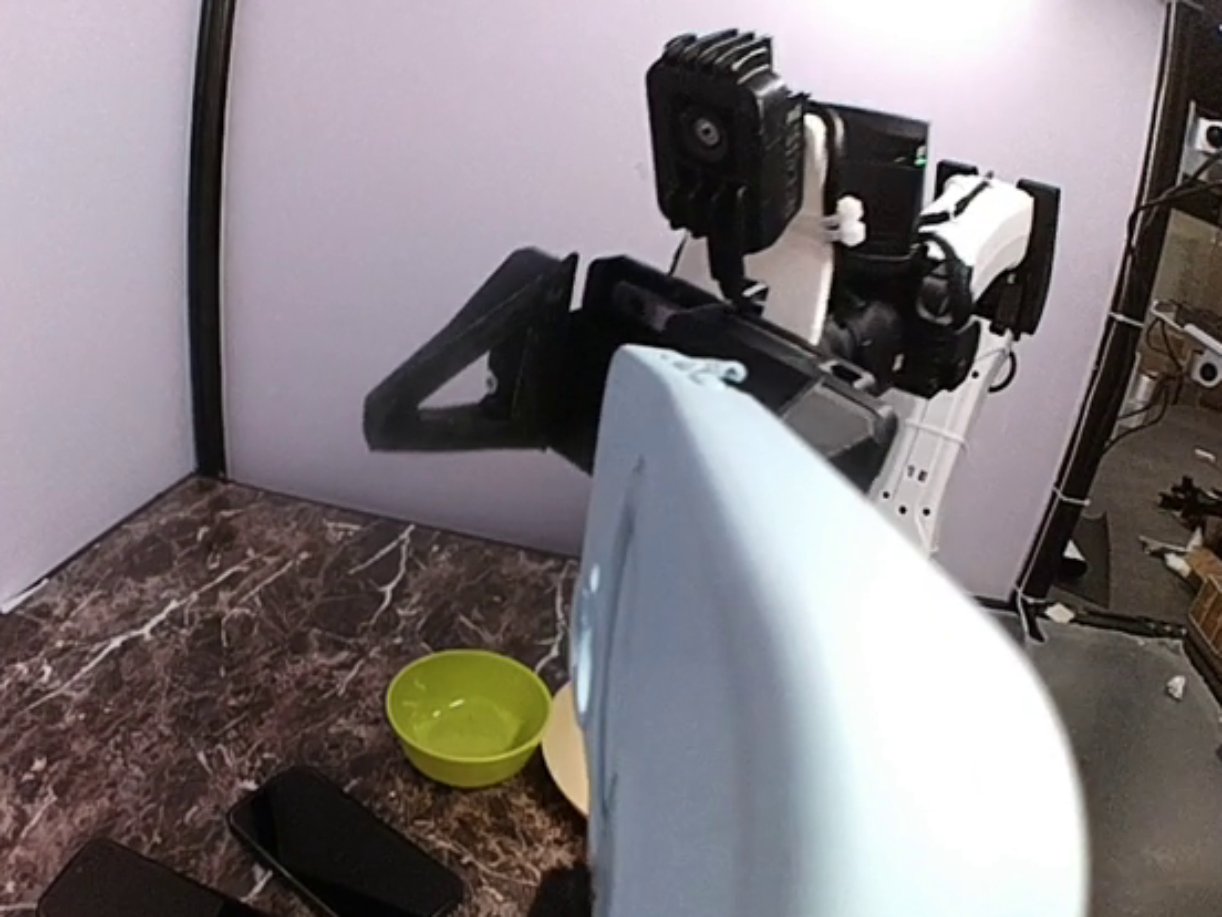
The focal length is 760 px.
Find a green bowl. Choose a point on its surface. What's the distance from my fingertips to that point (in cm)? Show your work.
Where the fingertips would meet: pixel (610, 895), depth ~ 9.2 cm
Green bowl: pixel (468, 712), depth ~ 53.4 cm
Forward = object depth - fingertip depth = 53.4 - 9.2 = 44.2 cm
Right of the fingertips ~ -9.2 cm
Down from the fingertips ~ 10.5 cm
Total distance = sqrt(forward**2 + right**2 + down**2) = sqrt(44.2**2 + (-9.2)**2 + 10.5**2) = 46.4 cm
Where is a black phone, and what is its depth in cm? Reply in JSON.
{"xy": [339, 856], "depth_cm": 40.8}
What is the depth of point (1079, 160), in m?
0.593
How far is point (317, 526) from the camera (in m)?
0.777
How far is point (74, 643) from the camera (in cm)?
53.5
